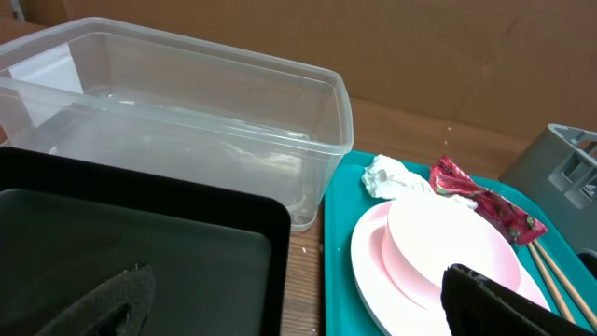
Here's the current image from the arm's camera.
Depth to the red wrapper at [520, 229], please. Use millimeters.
326mm
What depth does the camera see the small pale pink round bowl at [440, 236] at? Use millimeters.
316mm
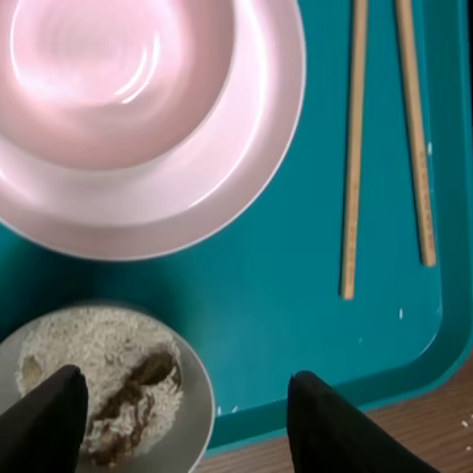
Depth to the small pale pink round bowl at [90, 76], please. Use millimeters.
215mm
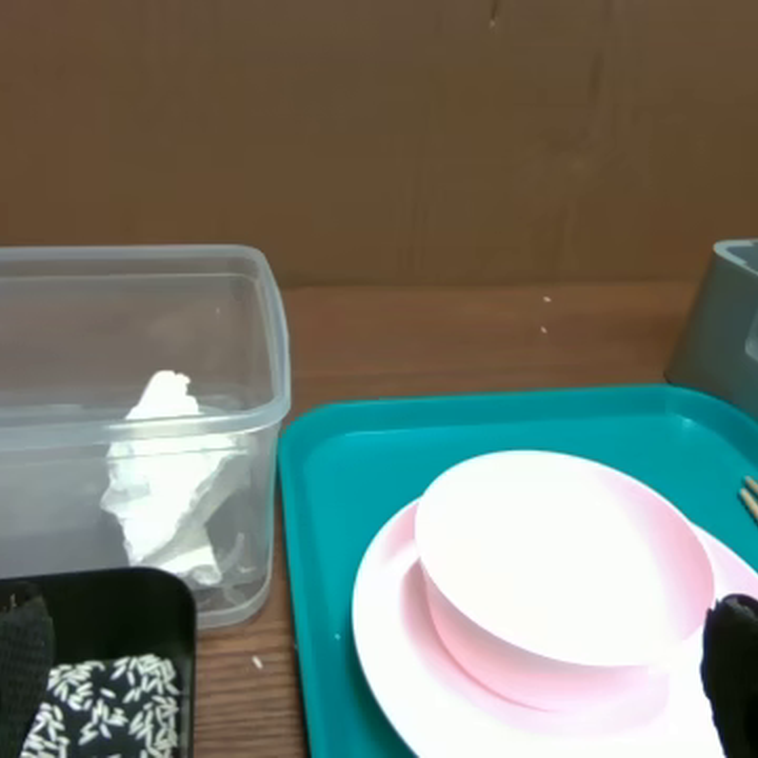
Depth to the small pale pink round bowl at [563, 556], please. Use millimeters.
322mm
